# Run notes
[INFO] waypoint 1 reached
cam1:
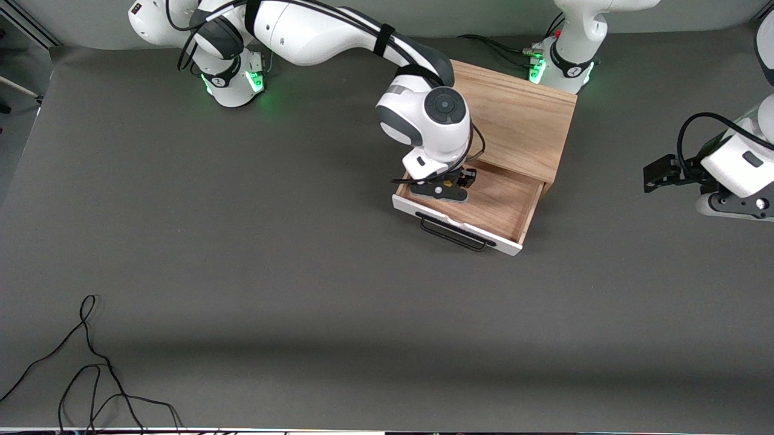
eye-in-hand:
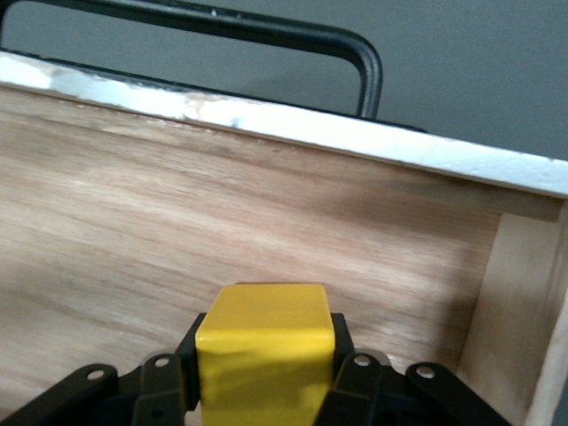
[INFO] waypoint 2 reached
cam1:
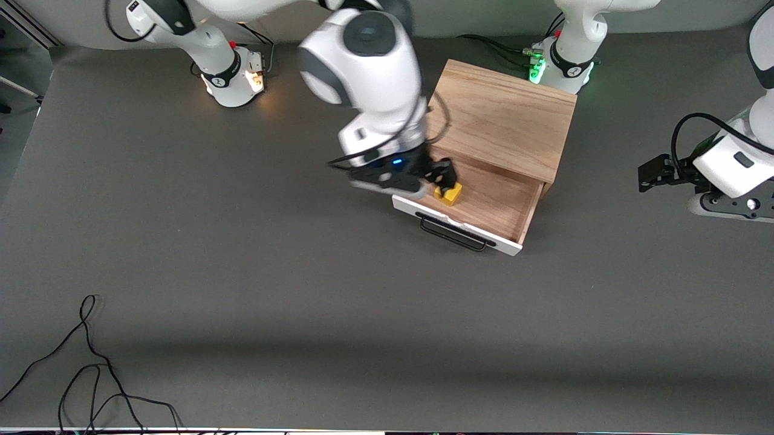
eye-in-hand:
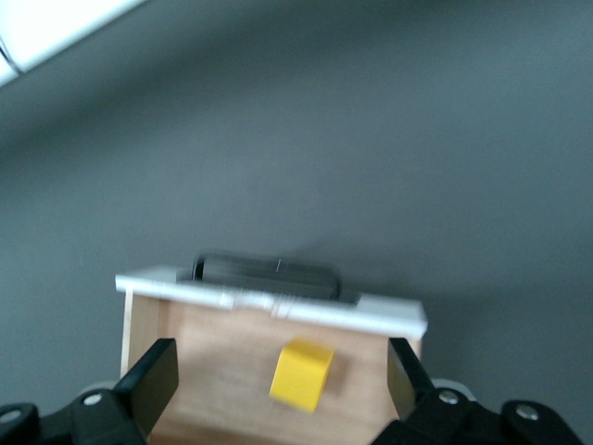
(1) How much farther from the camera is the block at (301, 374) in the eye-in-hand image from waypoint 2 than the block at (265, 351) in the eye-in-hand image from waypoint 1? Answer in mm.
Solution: 249 millimeters.
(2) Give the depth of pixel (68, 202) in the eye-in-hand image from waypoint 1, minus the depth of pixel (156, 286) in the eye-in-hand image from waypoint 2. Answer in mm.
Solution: -193 millimeters.
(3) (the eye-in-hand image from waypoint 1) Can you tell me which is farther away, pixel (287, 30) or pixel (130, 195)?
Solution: Pixel (130, 195).
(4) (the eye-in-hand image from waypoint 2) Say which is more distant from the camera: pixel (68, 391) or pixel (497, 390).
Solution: Pixel (68, 391).
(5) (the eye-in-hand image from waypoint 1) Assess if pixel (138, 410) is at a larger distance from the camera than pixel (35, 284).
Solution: No.
